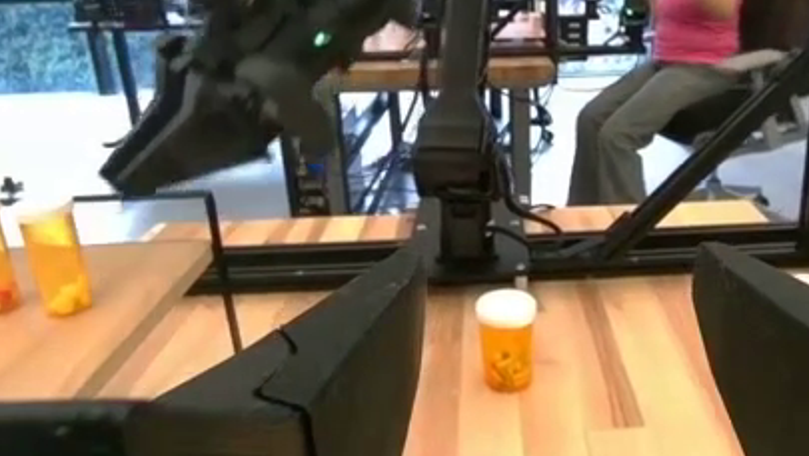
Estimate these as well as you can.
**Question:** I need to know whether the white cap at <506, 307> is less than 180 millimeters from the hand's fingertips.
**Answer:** No

